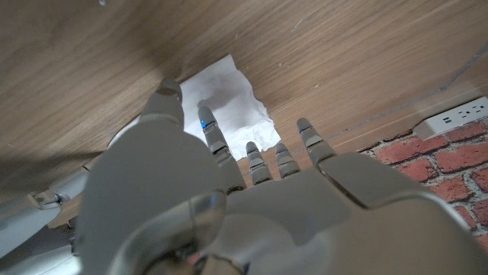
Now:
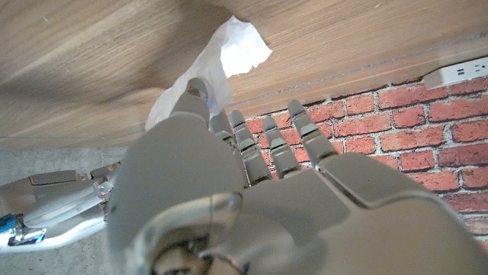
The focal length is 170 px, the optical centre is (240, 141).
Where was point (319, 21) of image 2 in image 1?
[270, 104]
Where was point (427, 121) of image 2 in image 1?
[440, 173]
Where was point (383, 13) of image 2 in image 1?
[328, 89]
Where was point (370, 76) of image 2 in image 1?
[355, 137]
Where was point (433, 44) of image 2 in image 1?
[399, 103]
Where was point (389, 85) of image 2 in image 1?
[381, 142]
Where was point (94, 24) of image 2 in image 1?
[55, 140]
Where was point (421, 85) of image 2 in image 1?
[414, 138]
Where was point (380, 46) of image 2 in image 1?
[346, 113]
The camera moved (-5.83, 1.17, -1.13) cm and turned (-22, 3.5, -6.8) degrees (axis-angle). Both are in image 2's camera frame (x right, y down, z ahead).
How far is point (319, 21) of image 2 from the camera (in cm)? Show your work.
In image 1: (270, 104)
Lens distortion: small, but non-square pixels can throw off triangulation
Depth ≈ 20.2 cm
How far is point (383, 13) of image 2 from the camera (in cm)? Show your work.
In image 1: (328, 89)
Lens distortion: small, but non-square pixels can throw off triangulation
Depth ≈ 20.7 cm
